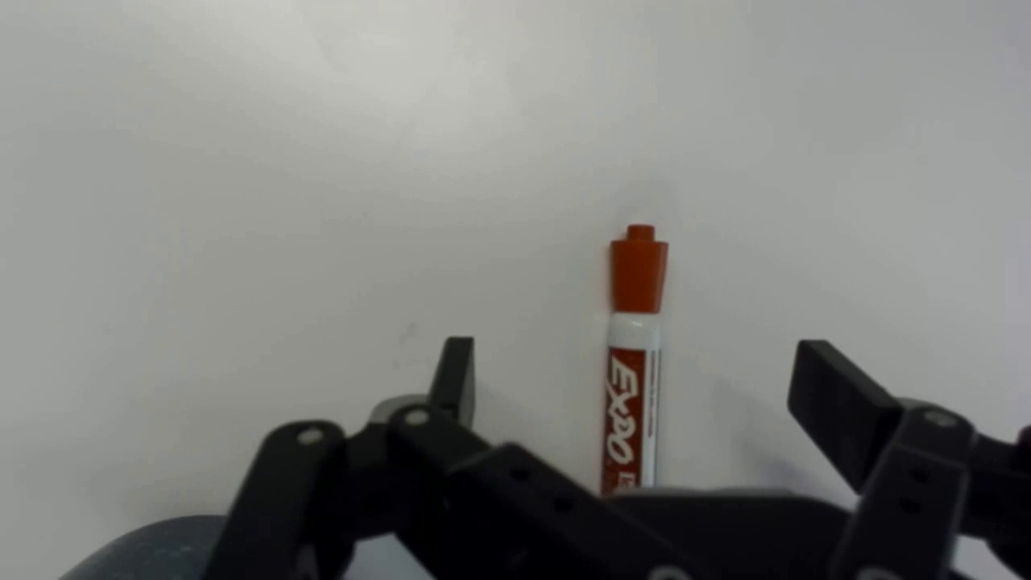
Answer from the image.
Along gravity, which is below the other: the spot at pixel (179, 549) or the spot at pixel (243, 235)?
spot at pixel (243, 235)
